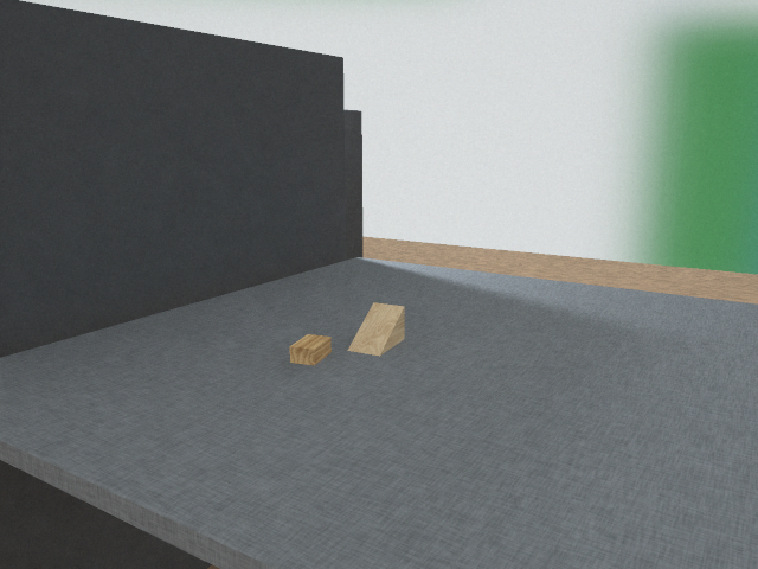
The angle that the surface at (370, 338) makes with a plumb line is 59°.
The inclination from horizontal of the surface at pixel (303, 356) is 90°.
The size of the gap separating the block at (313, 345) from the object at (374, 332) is 1.0 inches.
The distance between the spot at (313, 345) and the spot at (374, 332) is 4.6 inches.
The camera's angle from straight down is 77°.
